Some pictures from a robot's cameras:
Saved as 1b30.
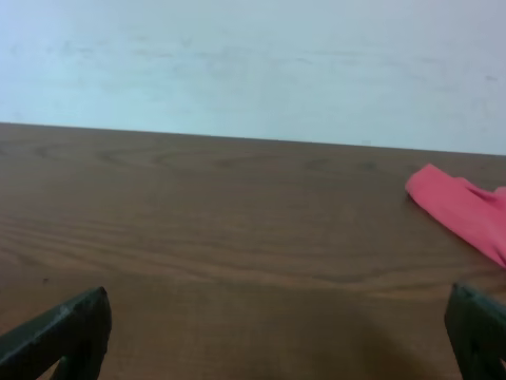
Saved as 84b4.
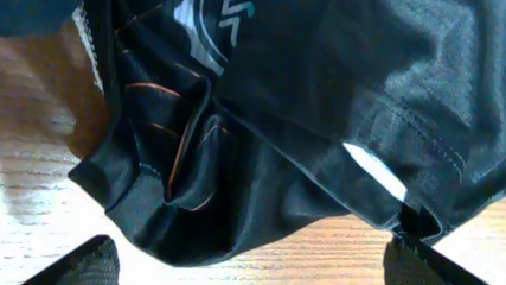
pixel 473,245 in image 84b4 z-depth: 21.3 cm
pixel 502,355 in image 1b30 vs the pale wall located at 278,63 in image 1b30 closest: pixel 502,355 in image 1b30
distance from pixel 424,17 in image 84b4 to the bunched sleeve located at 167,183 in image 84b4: 9.0 cm
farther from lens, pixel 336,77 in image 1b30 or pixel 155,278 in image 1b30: pixel 336,77 in image 1b30
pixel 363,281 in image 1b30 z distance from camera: 32.5 cm
